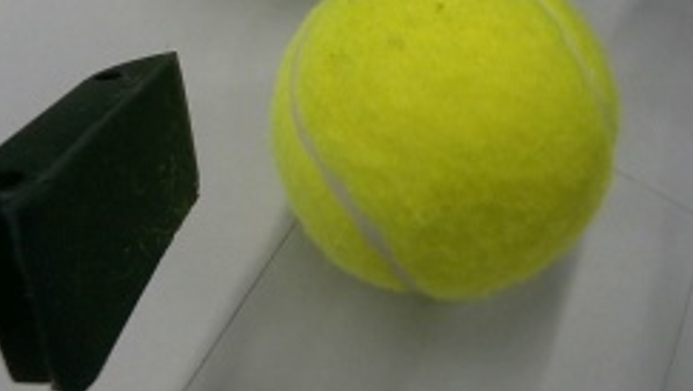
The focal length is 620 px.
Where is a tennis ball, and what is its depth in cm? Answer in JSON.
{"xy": [446, 104], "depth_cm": 9.2}
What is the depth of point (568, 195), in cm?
10.2
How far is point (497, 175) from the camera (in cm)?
9.4
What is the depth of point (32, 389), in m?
0.118
